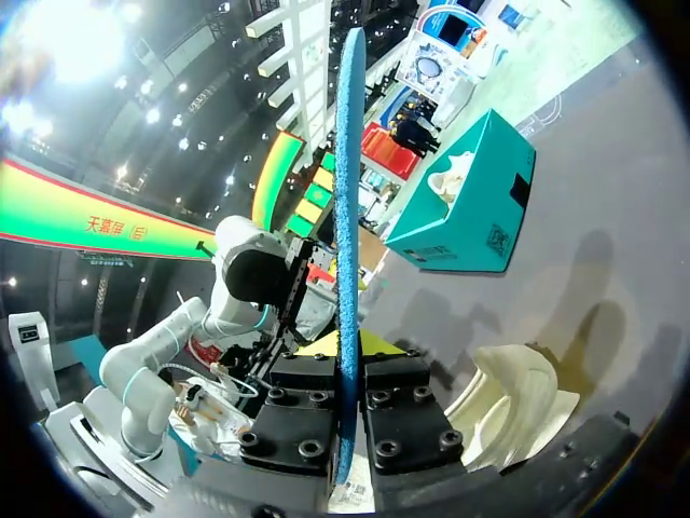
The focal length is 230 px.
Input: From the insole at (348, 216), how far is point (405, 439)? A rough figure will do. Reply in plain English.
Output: About 7 cm.
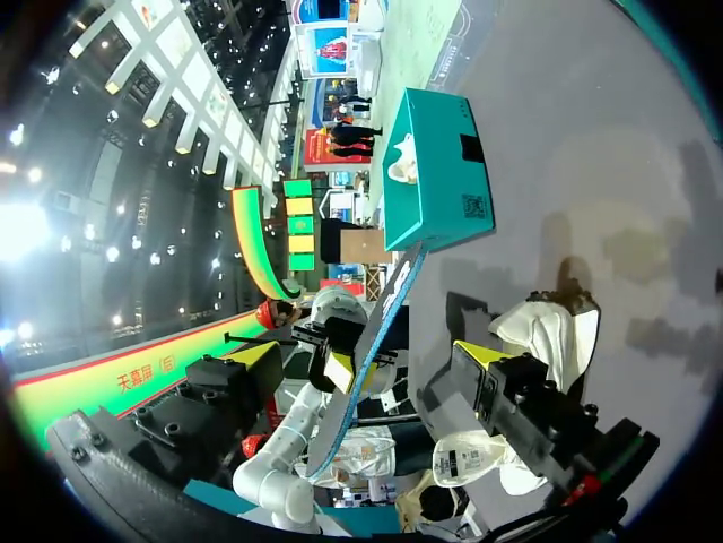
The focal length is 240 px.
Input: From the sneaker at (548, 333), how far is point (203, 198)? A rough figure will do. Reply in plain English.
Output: About 719 cm.
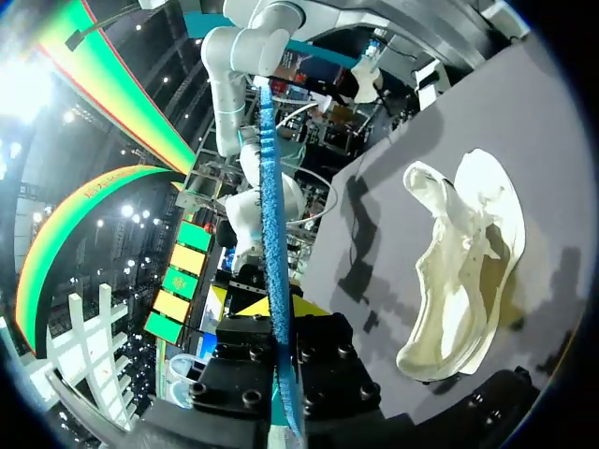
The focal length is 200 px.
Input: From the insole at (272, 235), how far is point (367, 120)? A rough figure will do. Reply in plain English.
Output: About 326 cm.
